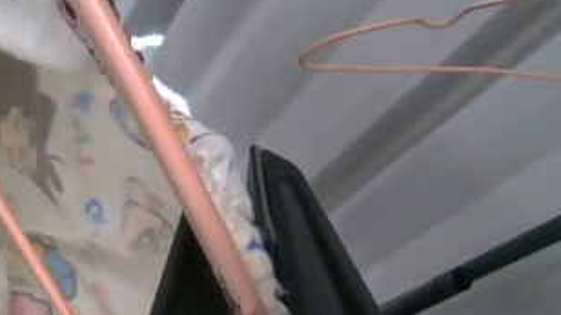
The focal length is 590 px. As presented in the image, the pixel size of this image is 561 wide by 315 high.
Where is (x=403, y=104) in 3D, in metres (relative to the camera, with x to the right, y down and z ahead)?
(0.203, -0.089, 1.050)

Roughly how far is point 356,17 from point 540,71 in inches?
11.92

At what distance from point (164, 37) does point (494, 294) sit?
34.83 inches

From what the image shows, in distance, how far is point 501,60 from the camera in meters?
0.921

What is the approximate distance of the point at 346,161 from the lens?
1.168 metres

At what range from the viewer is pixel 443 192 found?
1.049m

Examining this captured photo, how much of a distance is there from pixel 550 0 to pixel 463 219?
1.206 ft

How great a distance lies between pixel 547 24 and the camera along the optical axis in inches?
34.08

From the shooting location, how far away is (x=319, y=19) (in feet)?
3.557

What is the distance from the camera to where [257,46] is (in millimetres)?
1189

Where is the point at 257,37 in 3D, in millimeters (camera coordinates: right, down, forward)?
(-51, -237, 1182)

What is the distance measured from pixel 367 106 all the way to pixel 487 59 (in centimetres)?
22.7

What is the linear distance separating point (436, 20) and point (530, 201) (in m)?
0.309

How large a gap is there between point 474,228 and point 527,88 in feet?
0.816

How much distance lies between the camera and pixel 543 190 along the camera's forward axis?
930 mm

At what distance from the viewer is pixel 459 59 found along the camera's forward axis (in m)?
0.964

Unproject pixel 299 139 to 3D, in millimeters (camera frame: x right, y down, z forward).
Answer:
(32, -36, 1217)

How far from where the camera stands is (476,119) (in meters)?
0.972
